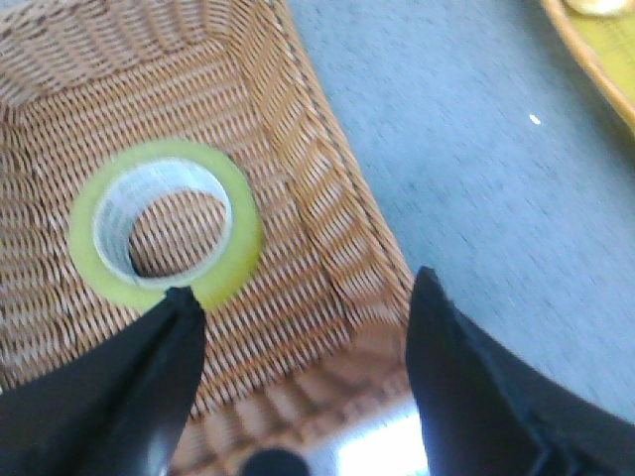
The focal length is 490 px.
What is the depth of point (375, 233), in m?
0.292
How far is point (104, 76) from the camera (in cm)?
38.1
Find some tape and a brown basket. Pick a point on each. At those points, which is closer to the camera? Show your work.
Tape: pixel (151, 171), depth: about 30.5 cm
Brown basket: pixel (102, 76), depth: about 38.0 cm
Comparison: 30.5 < 38.0
Closer to the camera: tape
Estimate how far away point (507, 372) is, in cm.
8.0
